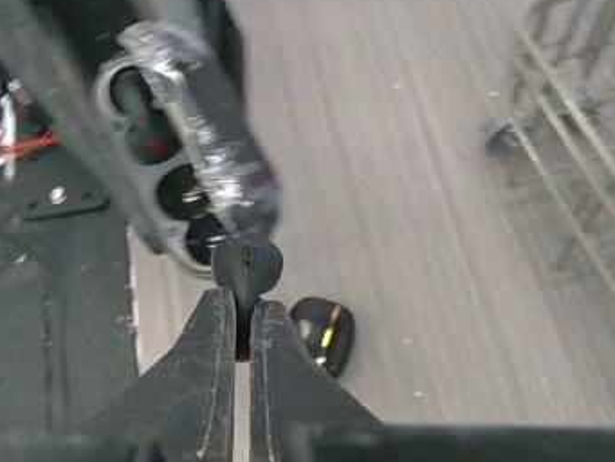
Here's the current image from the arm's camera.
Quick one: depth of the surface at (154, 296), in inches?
~18.6 inches.

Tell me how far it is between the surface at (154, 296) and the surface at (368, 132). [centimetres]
~19.7 centimetres.

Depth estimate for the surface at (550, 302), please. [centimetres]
~46.6 centimetres.

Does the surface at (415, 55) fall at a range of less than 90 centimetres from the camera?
Yes.

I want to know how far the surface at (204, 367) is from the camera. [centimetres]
~9.9 centimetres.

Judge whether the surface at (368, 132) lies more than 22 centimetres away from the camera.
Yes.

